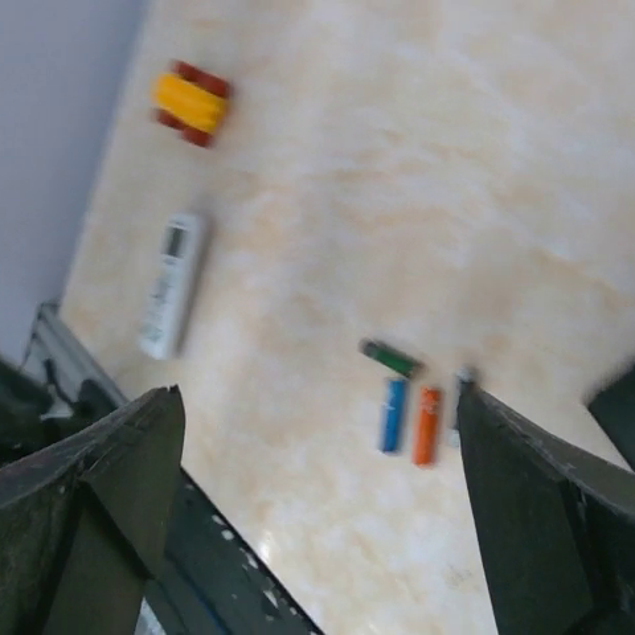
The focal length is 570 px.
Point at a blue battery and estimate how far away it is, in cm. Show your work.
Pixel: (396, 384)
Edges: (389, 453), (398, 377)
Span in pixels = sqrt((398 - 389)**2 + (453 - 377)**2) = 77 px
Real span ~ 4.4 cm
Depth = focal length * real span / span in pixels = 570 * 4.4 / 77 = 32.6 cm
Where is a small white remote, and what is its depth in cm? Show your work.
Pixel: (185, 232)
Edges: (155, 358), (191, 213)
Span in pixels = sqrt((191 - 155)**2 + (358 - 213)**2) = 149 px
Real span ~ 13.1 cm
Depth = focal length * real span / span in pixels = 570 * 13.1 / 149 = 50.1 cm
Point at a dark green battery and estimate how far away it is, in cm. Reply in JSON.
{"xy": [380, 351], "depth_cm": 34.4}
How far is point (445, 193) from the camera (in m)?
0.34
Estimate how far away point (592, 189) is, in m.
0.28
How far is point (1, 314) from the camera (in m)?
0.75
